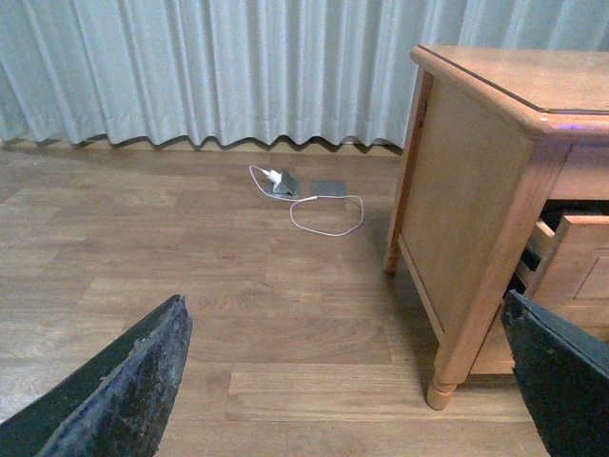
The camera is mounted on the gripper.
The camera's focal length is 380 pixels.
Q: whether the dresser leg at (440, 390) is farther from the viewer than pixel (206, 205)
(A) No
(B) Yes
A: (A) No
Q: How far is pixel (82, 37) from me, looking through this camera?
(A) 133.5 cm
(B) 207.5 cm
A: (A) 133.5 cm
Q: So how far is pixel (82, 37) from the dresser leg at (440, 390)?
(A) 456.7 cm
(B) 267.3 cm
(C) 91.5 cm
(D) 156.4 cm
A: (D) 156.4 cm
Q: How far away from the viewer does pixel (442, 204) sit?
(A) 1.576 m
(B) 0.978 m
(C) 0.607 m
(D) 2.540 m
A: (C) 0.607 m
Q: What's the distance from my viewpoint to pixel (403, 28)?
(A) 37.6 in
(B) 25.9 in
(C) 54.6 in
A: (C) 54.6 in
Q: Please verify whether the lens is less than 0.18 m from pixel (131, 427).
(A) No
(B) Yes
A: (B) Yes
